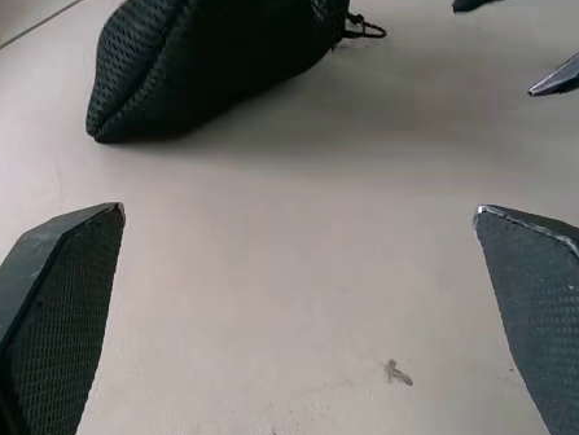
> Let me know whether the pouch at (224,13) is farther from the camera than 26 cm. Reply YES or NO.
NO
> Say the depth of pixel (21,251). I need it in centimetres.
Estimated at 7.1 cm.
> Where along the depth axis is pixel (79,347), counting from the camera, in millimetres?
75 mm, roughly.
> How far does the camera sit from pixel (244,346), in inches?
I'd say 5.6 in.
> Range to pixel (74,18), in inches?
10.1 in.
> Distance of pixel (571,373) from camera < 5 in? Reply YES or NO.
YES
